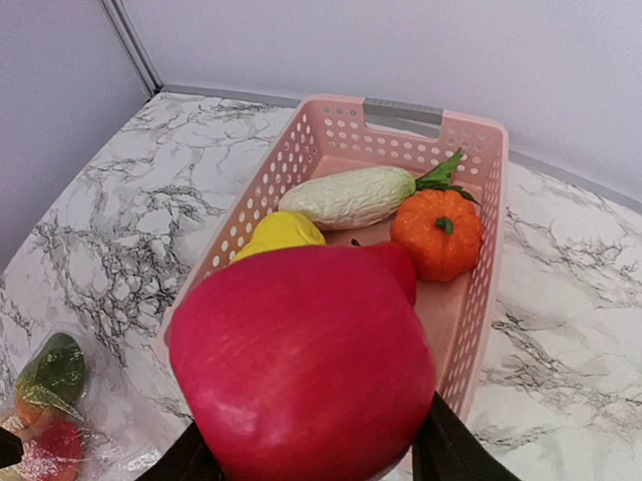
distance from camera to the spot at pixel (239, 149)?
Around 45.0 cm
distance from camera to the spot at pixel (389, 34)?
Around 34.8 cm
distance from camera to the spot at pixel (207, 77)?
Around 57.3 cm
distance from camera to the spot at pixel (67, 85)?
Around 49.9 cm
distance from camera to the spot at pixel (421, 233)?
Around 26.5 cm
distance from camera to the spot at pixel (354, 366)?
Around 6.6 cm
